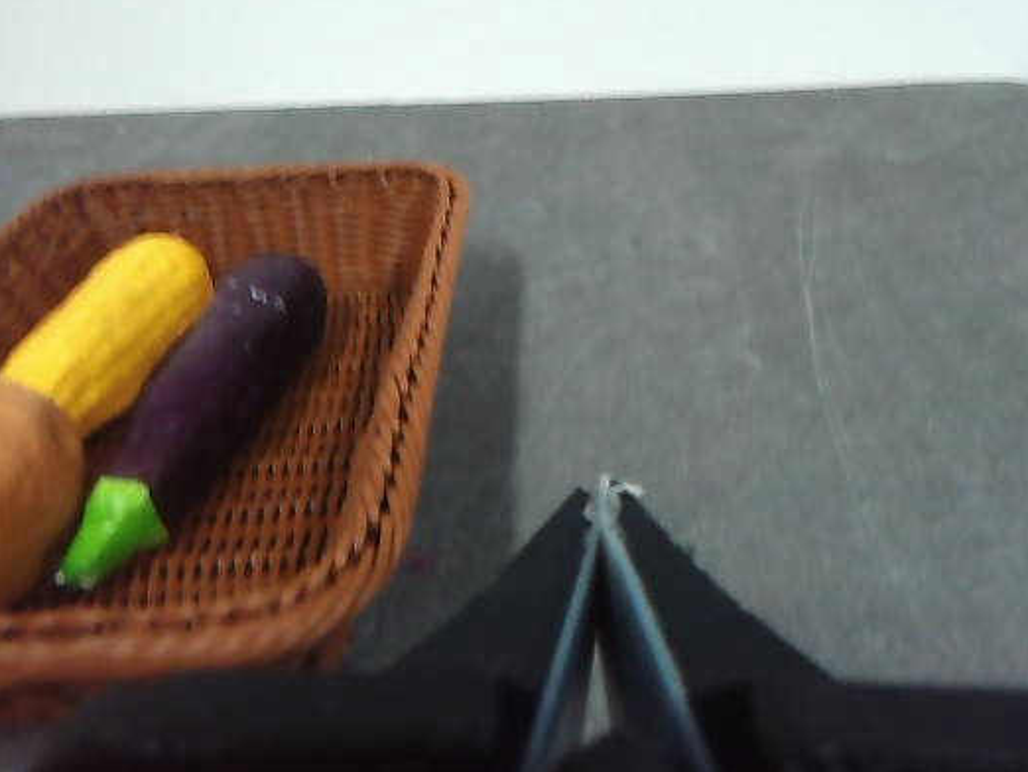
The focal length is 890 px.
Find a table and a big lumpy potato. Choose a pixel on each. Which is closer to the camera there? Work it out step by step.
Table: at (851, 320), depth ≈ 42.3 cm
Big lumpy potato: at (0, 479), depth ≈ 23.8 cm
Compare the depths: 23.8 < 42.3
Closer: big lumpy potato
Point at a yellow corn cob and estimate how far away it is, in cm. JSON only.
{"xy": [113, 329], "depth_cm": 32.9}
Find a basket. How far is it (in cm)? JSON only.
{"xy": [432, 260], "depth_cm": 33.9}
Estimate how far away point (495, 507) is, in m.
0.32
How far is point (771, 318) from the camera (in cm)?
42.6
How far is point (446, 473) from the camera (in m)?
0.33
